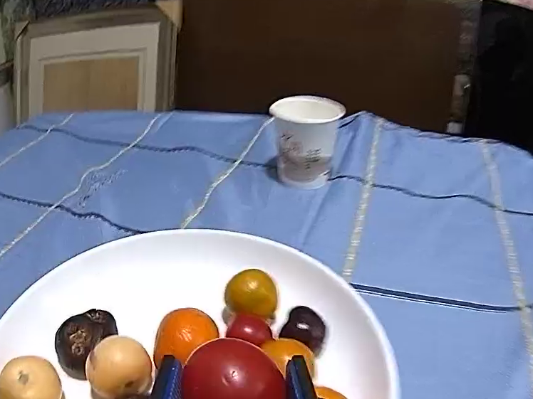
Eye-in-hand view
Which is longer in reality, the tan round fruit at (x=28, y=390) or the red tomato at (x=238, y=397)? tan round fruit
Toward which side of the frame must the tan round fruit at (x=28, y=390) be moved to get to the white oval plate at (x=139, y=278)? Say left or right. right
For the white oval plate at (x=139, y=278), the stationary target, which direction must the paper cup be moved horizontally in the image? left
